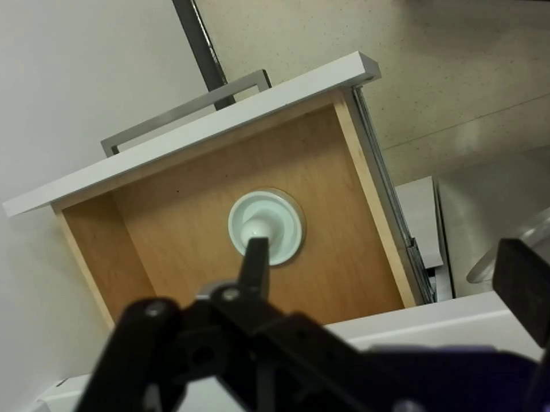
- the point at (537,282)-the point at (129,371) closer to camera: point at (129,371)
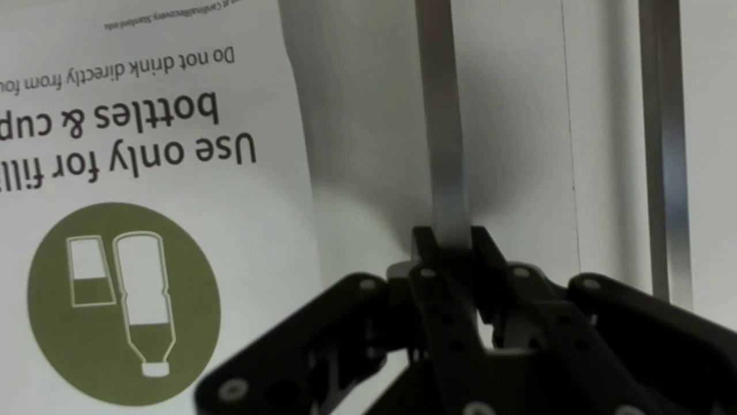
- the point at (295,334)-the point at (637,396) closer to camera: point at (637,396)
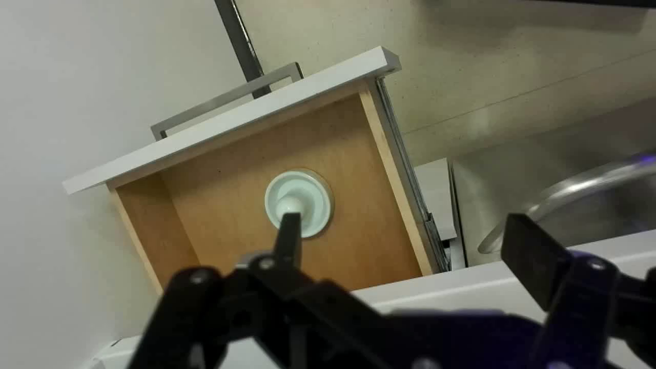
- the point at (198,261)-the point at (243,330) closer to camera: point at (243,330)
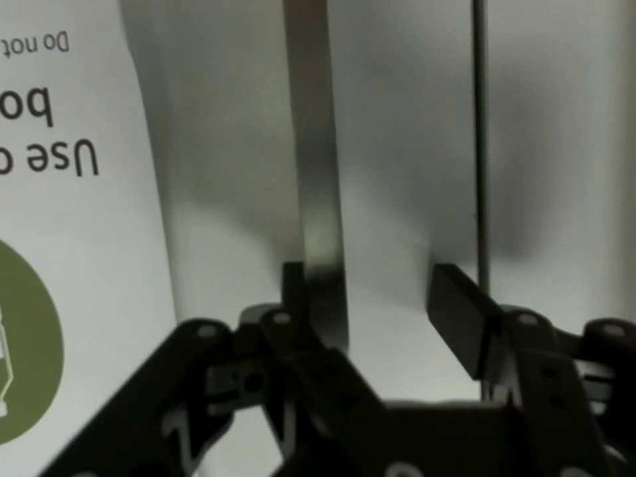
- the point at (315,404)-the point at (369,90) closer to camera: point at (315,404)
